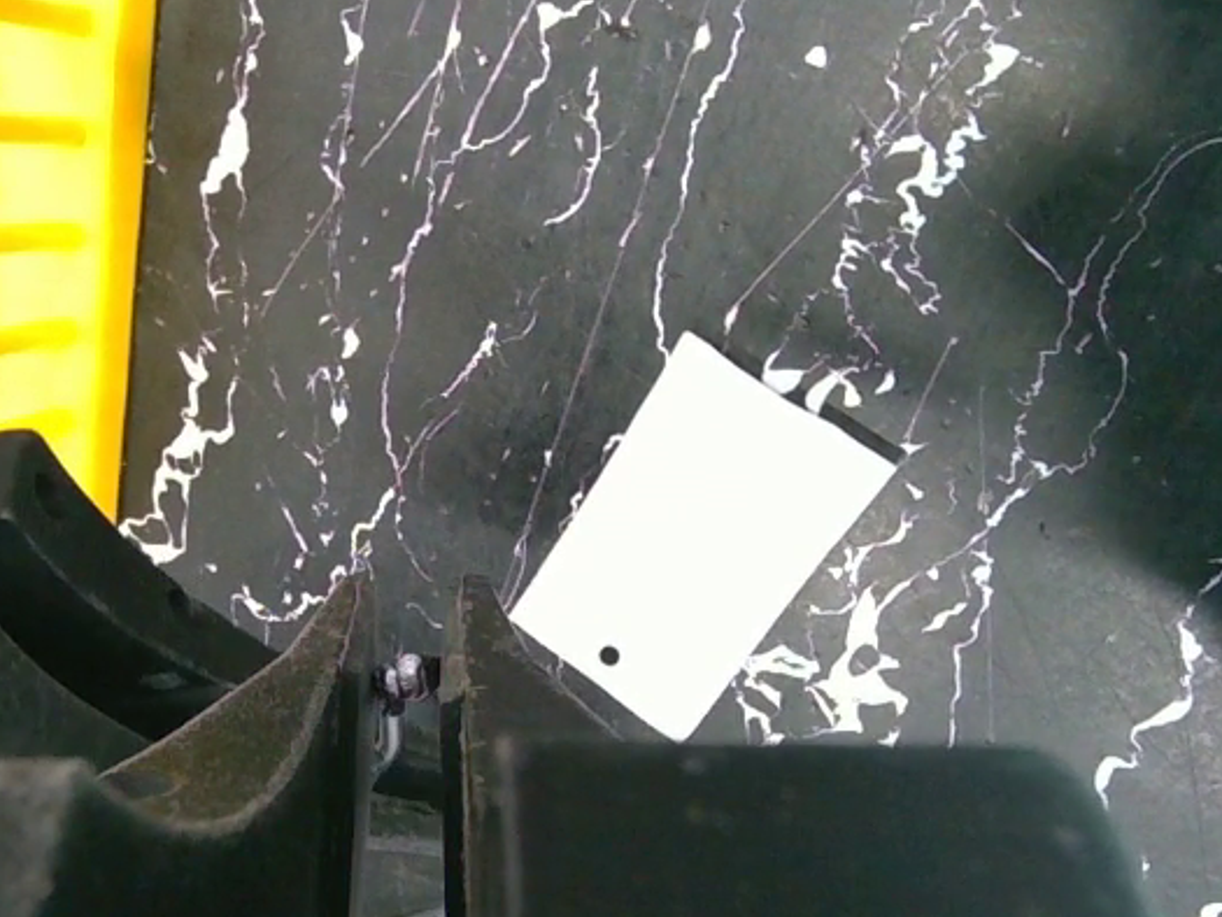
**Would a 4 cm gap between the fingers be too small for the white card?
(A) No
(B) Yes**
B

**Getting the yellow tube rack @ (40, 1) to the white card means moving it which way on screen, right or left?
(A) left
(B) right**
B

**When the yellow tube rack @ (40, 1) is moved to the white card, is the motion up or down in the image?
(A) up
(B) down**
B

